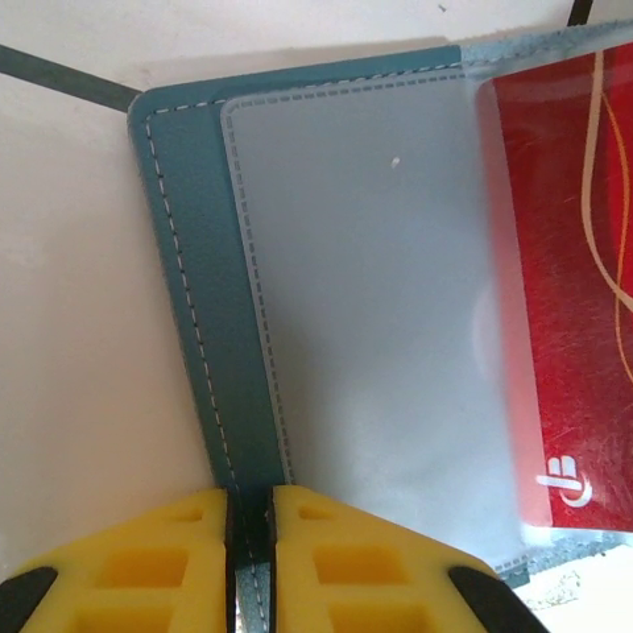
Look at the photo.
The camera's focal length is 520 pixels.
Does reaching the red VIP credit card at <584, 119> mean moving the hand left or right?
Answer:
right
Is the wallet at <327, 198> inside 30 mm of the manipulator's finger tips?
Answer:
nope
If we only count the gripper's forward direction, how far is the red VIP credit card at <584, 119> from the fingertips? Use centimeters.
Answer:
approx. 2.6 cm
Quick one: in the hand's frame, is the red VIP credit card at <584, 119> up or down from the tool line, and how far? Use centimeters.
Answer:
up by 6.4 cm
